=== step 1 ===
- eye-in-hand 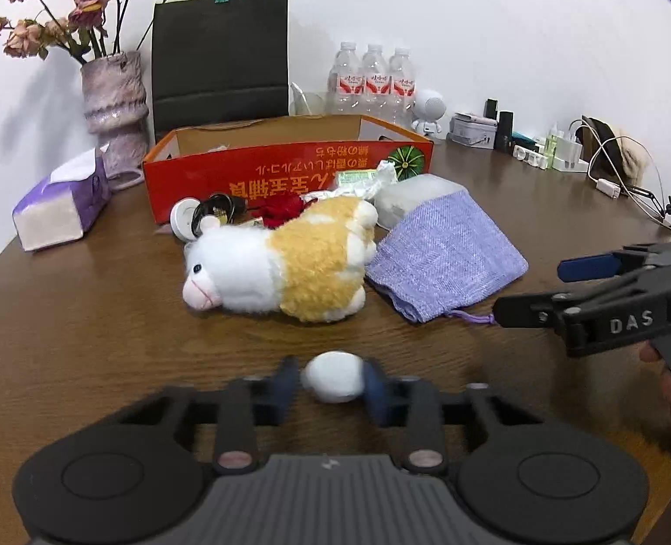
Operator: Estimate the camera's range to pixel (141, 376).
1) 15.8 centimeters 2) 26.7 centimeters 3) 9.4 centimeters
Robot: 1) 15.8 centimeters
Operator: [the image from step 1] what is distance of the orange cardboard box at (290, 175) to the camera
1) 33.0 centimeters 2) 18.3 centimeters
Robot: 1) 33.0 centimeters
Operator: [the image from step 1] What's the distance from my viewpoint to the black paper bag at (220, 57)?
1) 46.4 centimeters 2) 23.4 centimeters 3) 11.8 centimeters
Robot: 1) 46.4 centimeters
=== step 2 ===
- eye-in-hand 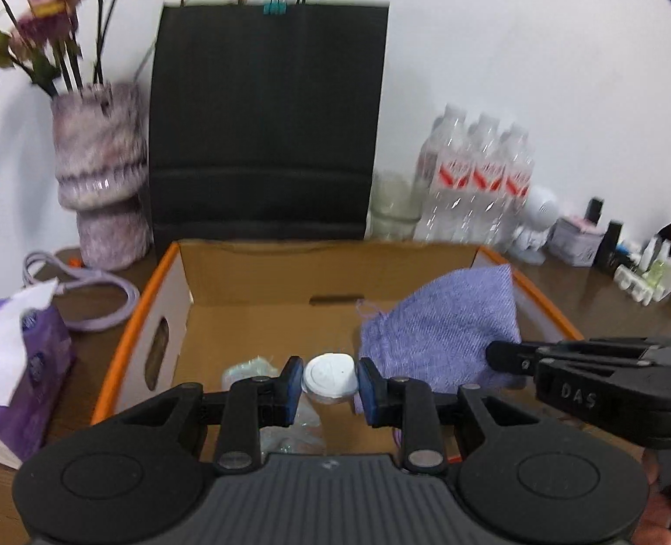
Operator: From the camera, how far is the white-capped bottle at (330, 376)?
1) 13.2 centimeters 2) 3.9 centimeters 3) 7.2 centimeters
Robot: 1) 13.2 centimeters
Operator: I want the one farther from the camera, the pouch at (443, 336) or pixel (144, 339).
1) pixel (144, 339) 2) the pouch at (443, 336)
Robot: 2) the pouch at (443, 336)
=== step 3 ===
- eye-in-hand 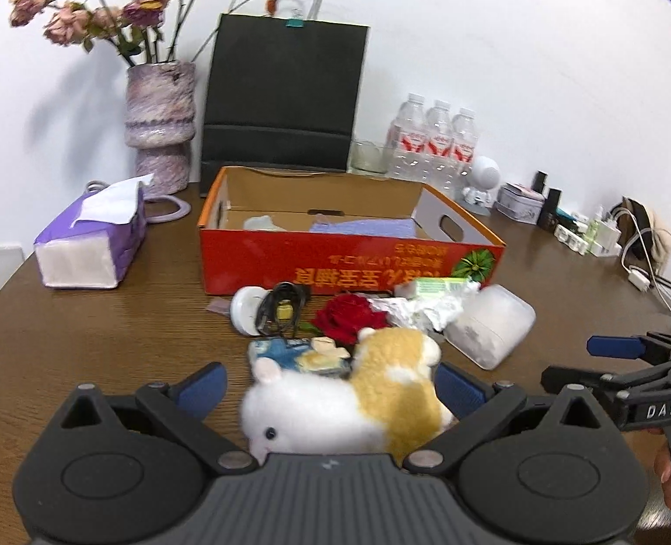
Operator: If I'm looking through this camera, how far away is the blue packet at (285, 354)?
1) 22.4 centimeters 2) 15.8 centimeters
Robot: 1) 22.4 centimeters
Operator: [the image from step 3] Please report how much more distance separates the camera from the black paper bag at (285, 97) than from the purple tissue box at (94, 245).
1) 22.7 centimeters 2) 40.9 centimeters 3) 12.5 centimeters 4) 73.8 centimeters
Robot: 1) 22.7 centimeters
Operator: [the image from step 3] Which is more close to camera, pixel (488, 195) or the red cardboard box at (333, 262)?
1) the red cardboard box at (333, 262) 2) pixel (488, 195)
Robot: 1) the red cardboard box at (333, 262)
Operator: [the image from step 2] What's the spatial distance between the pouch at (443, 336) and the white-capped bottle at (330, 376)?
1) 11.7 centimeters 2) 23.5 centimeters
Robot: 1) 11.7 centimeters
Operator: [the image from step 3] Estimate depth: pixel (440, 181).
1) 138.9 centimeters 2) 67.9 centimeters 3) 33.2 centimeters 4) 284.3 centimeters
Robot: 2) 67.9 centimeters
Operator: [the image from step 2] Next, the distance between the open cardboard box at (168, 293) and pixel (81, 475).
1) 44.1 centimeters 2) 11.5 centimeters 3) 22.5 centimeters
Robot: 3) 22.5 centimeters
